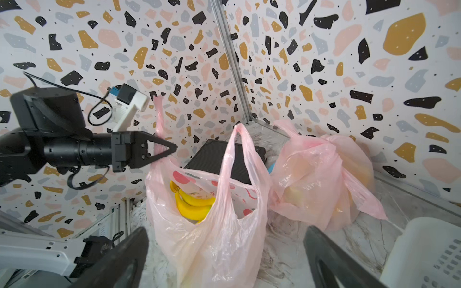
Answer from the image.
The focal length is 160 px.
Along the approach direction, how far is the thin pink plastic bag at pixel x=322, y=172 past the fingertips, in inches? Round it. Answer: 9
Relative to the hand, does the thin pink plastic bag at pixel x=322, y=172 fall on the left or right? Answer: right
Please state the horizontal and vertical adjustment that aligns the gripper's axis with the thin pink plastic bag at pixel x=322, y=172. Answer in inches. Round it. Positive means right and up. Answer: [8, -5]
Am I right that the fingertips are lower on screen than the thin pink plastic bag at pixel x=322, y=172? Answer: yes
